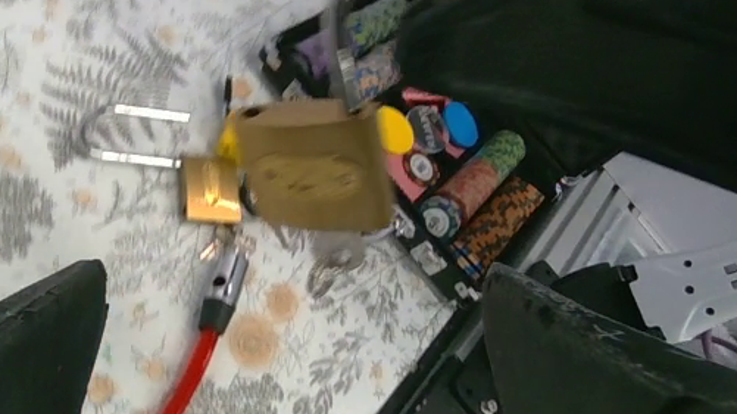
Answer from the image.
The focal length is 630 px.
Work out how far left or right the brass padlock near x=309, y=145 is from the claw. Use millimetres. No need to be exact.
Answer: 5 mm to the right.
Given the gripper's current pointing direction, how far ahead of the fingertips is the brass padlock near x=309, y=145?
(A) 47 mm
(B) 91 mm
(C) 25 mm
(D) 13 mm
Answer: (C) 25 mm
